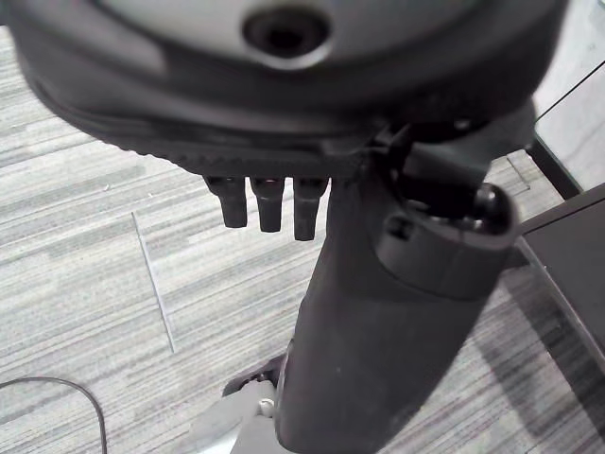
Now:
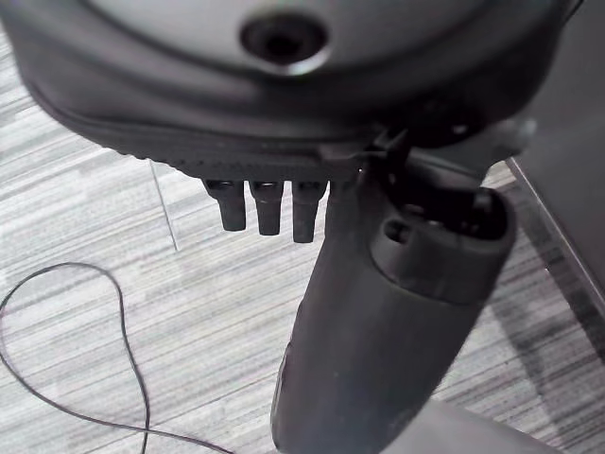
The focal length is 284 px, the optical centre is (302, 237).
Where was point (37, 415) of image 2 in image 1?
out of view
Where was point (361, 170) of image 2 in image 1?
on the gripper
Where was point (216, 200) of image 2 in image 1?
moved
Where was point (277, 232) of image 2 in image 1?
on the gripper
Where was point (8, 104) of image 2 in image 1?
out of view
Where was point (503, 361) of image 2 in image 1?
out of view
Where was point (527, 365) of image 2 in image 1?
out of view
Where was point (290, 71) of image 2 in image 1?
moved
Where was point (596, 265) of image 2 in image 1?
out of view
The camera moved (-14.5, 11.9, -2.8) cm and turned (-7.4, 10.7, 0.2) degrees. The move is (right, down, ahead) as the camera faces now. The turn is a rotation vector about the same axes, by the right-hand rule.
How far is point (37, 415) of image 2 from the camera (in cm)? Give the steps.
Same point in image 1: out of view, so can't triangulate
Estimated depth ~ 52.4 cm
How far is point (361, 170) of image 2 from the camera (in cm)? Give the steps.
Same point in image 1: it moves with the camera, so can't triangulate
Estimated depth ~ 7.9 cm
